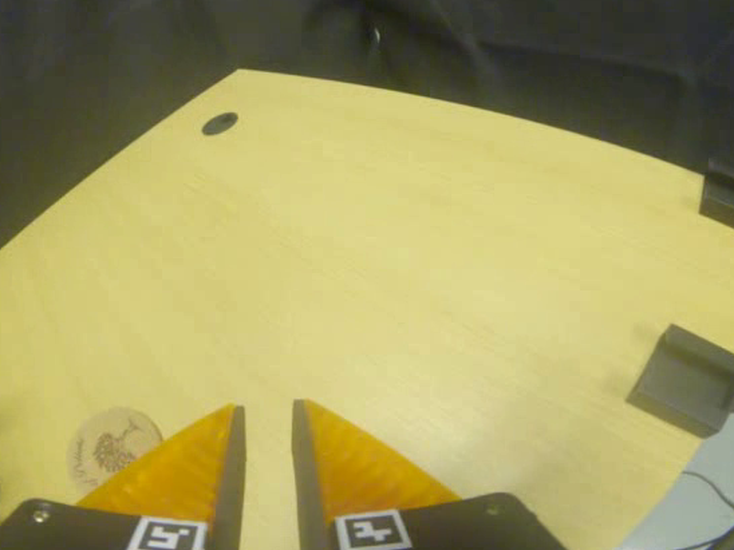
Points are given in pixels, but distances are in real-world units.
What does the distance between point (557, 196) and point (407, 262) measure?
139mm

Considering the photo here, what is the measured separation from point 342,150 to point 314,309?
0.210 meters

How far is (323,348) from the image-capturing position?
294mm

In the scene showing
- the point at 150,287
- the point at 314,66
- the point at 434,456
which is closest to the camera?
the point at 434,456

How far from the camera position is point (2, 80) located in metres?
0.384

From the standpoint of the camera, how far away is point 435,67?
656mm

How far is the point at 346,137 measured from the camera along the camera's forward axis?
450 millimetres

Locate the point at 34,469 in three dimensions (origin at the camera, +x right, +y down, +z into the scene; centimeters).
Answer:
(-25.3, 18.9, 24.8)

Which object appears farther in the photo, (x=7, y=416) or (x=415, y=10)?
(x=415, y=10)

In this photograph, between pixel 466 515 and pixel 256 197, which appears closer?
pixel 466 515

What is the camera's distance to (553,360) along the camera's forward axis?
0.250 metres

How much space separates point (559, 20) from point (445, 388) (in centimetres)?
51.1

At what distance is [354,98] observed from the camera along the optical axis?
50.6 centimetres

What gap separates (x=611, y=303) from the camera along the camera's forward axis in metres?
0.262

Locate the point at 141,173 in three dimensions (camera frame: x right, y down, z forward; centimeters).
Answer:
(-30.0, -15.9, 52.7)

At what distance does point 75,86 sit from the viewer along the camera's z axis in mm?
478

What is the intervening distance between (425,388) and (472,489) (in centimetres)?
7.7

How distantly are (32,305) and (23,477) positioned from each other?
0.807 ft

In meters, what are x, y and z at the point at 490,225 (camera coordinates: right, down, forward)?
(0.096, -0.041, 0.328)

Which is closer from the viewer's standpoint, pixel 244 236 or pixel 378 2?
pixel 244 236

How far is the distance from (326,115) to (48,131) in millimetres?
407

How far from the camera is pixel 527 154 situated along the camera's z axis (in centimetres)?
36.7

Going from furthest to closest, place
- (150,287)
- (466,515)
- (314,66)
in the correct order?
(314,66)
(150,287)
(466,515)
